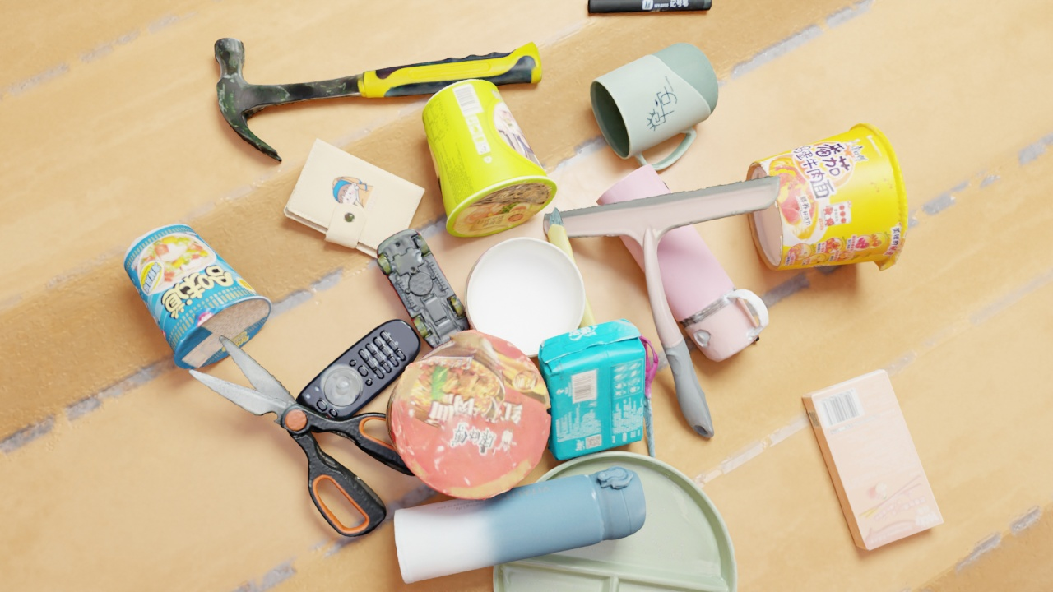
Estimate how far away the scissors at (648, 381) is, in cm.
72.4
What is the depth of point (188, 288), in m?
0.645
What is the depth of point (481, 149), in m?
0.669
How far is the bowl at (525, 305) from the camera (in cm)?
72.5
